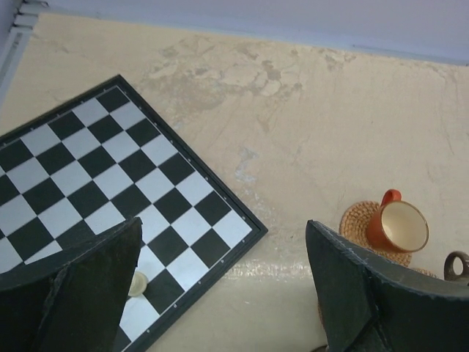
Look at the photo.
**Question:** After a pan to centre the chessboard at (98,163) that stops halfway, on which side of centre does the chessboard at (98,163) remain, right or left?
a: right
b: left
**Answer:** b

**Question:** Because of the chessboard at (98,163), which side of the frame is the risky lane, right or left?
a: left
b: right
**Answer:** a

